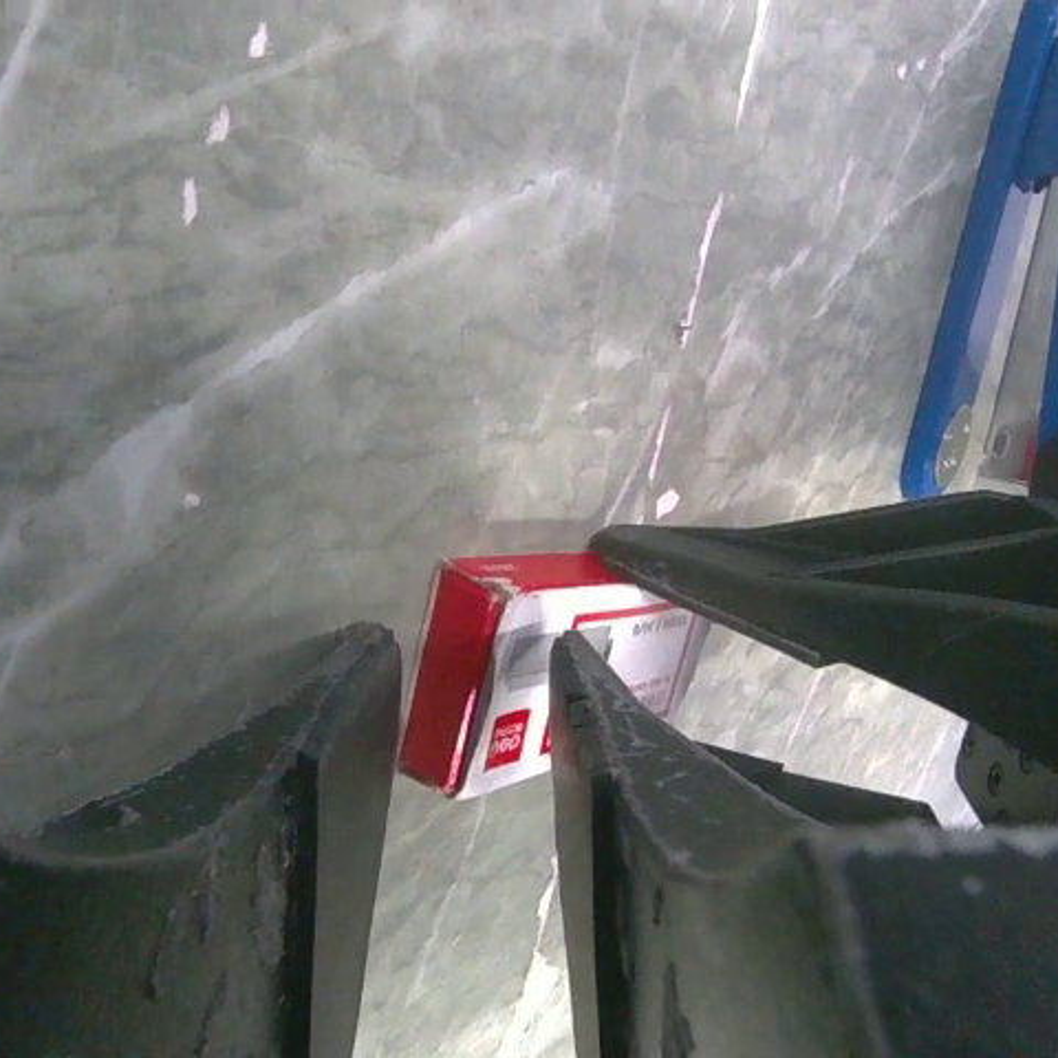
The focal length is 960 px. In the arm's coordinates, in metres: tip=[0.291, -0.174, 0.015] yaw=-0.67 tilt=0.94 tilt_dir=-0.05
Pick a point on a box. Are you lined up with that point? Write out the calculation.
Box: pixel (514, 600)
Going straight down, the gripper lands at: (447, 635)
Error right in the image ~ 0.010 m
Error up in the image ~ 0.004 m
Image right, in the arm's axes = (cos(yaw), sin(yaw)) = (cos(-0.67), sin(-0.67)) = (0.784, -0.621)
Image up, in the arm's axes = (-sin(yaw), cos(yaw)) = (0.621, 0.784)
Move = error right * image right + error up * image up = 0.010 * (0.784, -0.621) + 0.004 * (0.621, 0.784) = (0.010, -0.003) m
New position = tip + move = (0.291, -0.174) + (0.010, -0.003) = (0.301, -0.177) m
Length of the move = sqrt(0.010**2 + (-0.003)**2) = 0.010 m
Lined up (within 0.02 m)? 0.010 < 0.02, so yes
